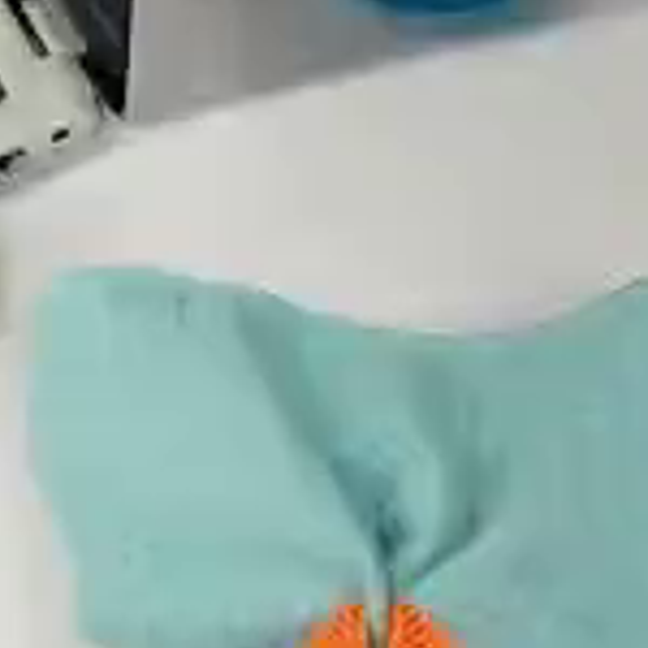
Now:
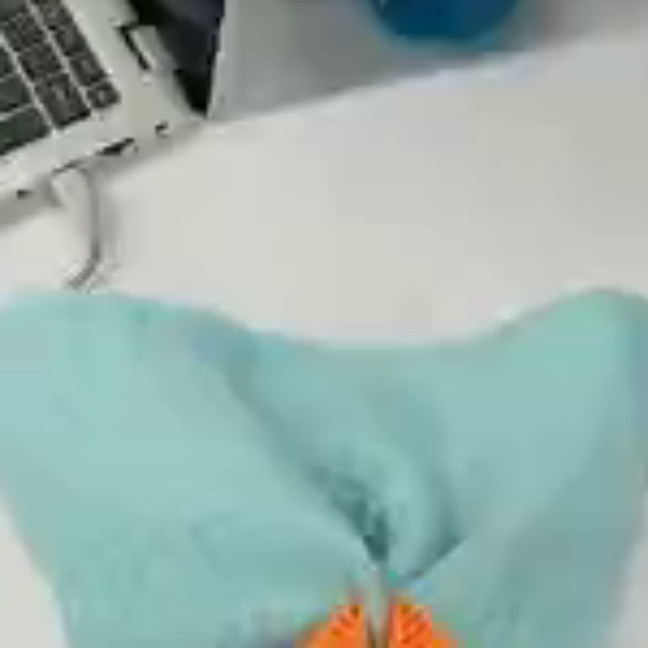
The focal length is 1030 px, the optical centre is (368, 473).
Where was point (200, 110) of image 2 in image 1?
[115, 108]
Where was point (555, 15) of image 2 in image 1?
out of view
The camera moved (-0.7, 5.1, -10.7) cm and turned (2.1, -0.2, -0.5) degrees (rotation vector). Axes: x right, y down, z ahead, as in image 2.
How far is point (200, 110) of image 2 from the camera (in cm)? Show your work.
In image 1: (115, 108)
Lens distortion: small
Without the rotation = (115, 108) rotated by (-2.1, 0.2, 0.5) degrees = (125, 148)
Parallax in x = 125 - 200 = -75 px
Pixels from centre = 125 - 368 = -243 px
Depth = (focal length × move right - pixels from centre × move ahead) / parallax = (1030 × (-0.7) - (-243) × (-10.7)) / (-75) = (-721 - 2600.1) / (-75) = -3321.1 / (-75) = 44.3 cm
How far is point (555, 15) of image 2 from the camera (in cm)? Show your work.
In image 1: out of view, so can't triangulate
Estimated depth ≈ 46.1 cm
